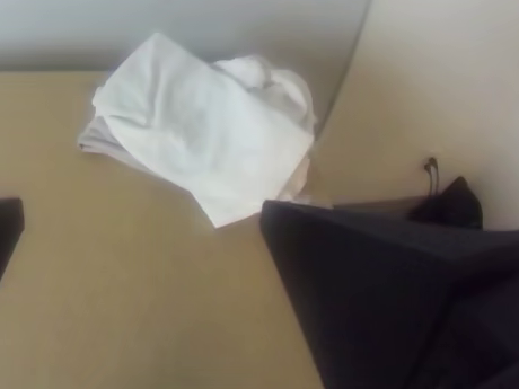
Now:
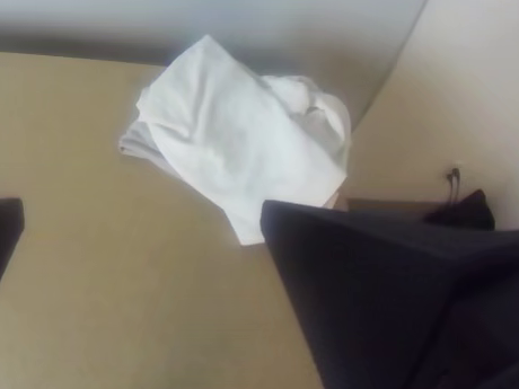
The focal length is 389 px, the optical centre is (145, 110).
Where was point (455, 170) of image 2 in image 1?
[432, 160]
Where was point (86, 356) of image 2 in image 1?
[61, 359]
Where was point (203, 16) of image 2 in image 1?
[156, 27]
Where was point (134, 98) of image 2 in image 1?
[89, 99]
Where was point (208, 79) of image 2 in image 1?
[161, 69]
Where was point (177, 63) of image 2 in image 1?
[129, 60]
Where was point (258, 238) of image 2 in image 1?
[232, 216]
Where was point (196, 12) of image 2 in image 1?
[149, 24]
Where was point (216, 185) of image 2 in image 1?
[180, 167]
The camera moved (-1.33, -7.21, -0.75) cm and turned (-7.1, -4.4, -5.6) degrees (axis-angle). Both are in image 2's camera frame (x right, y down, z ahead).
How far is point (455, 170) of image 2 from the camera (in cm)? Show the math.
Same point in image 1: (432, 160)
Lens distortion: too large to triangulate
Estimated depth ~ 107.3 cm
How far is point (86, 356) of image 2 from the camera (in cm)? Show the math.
Same point in image 1: (61, 359)
Lens distortion: too large to triangulate
Estimated depth ~ 34.8 cm
